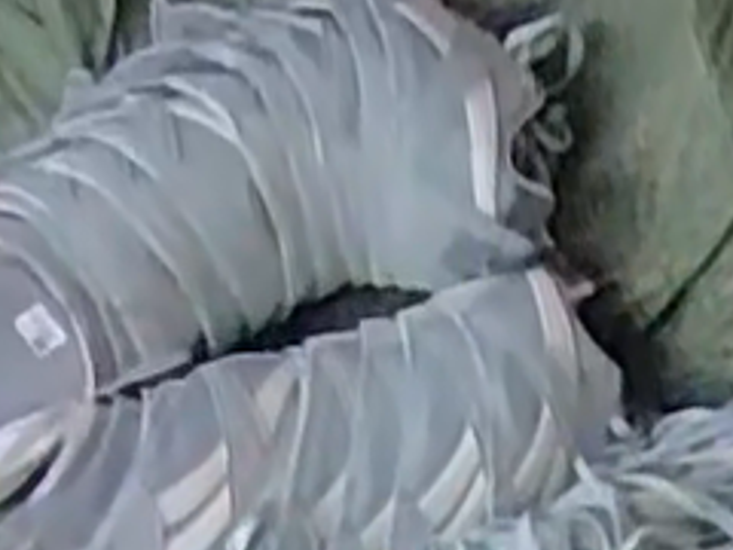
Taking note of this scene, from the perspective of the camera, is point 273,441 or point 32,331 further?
point 32,331

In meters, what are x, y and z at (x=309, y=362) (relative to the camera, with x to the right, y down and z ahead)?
(-0.029, 0.045, 0.944)

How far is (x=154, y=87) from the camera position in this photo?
984 millimetres

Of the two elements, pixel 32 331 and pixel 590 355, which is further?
pixel 32 331

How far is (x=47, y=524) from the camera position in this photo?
88.5cm

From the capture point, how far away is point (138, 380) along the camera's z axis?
38.07 inches

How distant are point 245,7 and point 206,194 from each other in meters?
0.11

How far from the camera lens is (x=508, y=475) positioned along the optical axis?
0.93m

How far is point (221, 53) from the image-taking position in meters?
0.97

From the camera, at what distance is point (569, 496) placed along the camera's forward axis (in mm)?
914

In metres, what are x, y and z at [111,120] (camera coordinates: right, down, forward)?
(-0.134, -0.081, 0.977)

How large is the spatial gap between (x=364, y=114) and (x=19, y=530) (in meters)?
0.27

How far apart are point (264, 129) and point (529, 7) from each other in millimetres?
172

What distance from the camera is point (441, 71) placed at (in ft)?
3.11

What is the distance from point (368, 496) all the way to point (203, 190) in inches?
6.95

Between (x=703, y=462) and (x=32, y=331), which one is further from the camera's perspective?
(x=32, y=331)

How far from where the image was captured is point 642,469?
90.8 cm

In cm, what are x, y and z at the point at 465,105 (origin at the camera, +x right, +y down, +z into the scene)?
(5.1, -8.7, 94.5)

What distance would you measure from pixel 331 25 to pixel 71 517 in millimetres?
283

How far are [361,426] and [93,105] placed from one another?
23.4 cm

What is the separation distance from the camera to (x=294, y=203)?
955mm
